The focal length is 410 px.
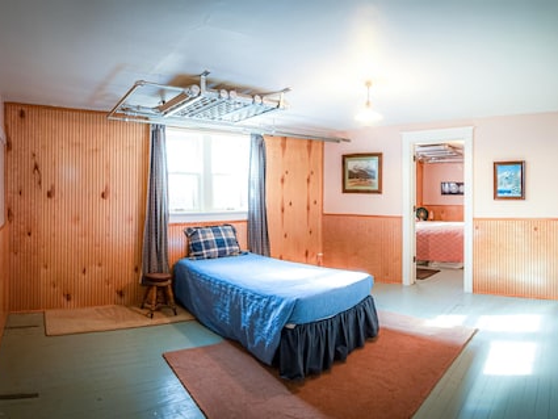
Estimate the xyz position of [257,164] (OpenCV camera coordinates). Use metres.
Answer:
(-0.30, -0.66, 6.10)

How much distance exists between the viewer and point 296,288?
3493 mm

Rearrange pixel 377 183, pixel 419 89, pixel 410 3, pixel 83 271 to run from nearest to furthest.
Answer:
pixel 410 3 < pixel 419 89 < pixel 83 271 < pixel 377 183

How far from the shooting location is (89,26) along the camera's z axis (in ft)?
8.93

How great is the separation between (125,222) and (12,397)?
104 inches

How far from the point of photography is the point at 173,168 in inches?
220

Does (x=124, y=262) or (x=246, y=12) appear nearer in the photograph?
(x=246, y=12)

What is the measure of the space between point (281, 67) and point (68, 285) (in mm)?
3605

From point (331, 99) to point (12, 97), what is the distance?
3401mm

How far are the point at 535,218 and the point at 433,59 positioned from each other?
329 centimetres

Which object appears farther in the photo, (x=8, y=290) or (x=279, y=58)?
(x=8, y=290)

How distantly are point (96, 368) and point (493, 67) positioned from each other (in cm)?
411

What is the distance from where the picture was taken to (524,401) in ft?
8.69

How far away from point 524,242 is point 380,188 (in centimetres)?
220

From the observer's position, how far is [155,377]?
3142 millimetres

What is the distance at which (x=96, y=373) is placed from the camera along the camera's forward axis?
323 cm

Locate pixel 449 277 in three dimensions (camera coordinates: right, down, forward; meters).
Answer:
(2.88, 1.15, 6.68)

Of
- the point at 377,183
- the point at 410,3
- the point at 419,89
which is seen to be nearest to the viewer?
the point at 410,3

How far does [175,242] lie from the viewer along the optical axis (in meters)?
5.45

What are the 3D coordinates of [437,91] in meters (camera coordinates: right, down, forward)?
(1.67, -1.23, 4.16)

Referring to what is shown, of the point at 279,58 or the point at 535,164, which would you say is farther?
the point at 535,164

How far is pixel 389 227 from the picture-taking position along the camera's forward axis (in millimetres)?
6407

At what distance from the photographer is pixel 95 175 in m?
5.11
